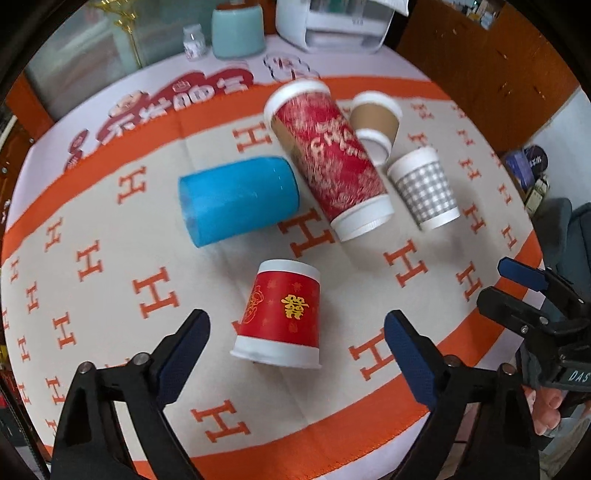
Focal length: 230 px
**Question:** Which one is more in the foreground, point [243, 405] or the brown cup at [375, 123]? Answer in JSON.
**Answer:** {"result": "point [243, 405]"}

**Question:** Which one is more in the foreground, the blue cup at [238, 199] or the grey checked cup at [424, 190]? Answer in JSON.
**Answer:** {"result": "blue cup"}

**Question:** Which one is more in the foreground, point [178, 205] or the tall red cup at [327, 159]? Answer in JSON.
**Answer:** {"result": "tall red cup at [327, 159]"}

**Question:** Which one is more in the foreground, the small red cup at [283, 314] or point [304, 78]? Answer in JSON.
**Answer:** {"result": "small red cup at [283, 314]"}

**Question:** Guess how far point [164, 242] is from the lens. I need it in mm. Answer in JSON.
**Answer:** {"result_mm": 220}

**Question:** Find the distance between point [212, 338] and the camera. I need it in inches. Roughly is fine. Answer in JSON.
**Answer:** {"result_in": 8}

